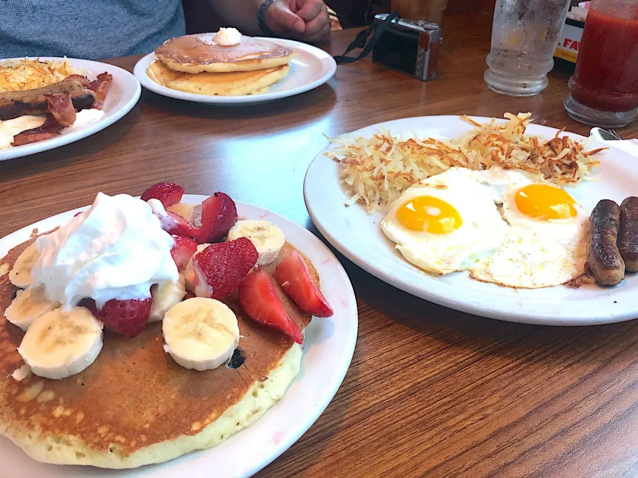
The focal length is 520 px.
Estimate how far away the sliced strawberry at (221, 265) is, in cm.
24.6
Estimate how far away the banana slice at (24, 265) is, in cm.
25.9
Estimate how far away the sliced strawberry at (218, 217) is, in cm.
28.4
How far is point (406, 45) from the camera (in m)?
0.609
